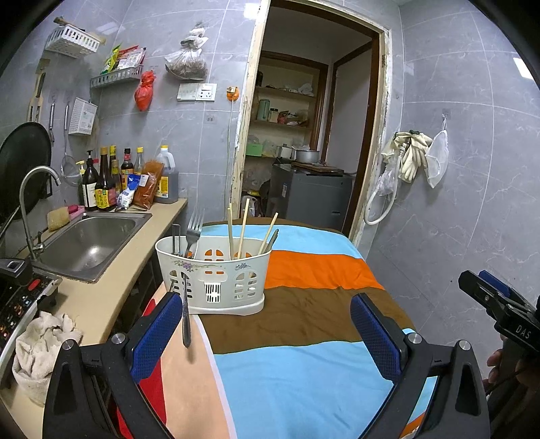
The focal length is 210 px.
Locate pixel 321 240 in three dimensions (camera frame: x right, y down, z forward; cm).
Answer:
(18.2, 1.6, 67.6)

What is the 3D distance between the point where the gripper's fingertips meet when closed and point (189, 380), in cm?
20.7

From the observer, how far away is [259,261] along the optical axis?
1.054ft

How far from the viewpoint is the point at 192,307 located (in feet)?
1.090

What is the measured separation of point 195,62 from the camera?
59.0cm

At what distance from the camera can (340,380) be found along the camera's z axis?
23.5 centimetres

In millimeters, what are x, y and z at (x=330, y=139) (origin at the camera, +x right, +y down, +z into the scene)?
(640, -956, 1862)

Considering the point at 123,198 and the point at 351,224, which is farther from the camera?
the point at 351,224

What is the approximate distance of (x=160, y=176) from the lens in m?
0.760

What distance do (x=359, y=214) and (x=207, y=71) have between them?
1.098 m

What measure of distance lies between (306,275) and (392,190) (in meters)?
0.748

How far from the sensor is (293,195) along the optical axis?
4.514ft

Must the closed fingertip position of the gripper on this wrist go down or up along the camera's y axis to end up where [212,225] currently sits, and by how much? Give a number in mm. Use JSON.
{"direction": "up", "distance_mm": 69}

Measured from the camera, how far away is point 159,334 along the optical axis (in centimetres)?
7.9

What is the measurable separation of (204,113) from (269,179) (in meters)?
1.484

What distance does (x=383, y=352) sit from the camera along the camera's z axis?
0.220 ft

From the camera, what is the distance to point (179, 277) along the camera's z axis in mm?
305

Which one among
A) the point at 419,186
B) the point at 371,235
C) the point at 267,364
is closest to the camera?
the point at 267,364

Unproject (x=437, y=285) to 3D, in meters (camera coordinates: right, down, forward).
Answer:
(0.737, 0.216, 0.655)

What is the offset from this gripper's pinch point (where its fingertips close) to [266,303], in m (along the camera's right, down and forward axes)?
(-0.001, 0.100, 0.266)

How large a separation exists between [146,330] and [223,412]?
207 mm

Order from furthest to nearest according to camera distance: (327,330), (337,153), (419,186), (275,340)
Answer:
(337,153) → (419,186) → (327,330) → (275,340)

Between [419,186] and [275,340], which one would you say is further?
[419,186]

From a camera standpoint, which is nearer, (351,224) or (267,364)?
(267,364)

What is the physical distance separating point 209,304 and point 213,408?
181 millimetres

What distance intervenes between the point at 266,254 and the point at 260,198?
1.802 meters

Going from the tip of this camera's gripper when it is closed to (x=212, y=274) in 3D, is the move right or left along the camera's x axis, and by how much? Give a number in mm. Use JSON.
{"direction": "left", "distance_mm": 81}
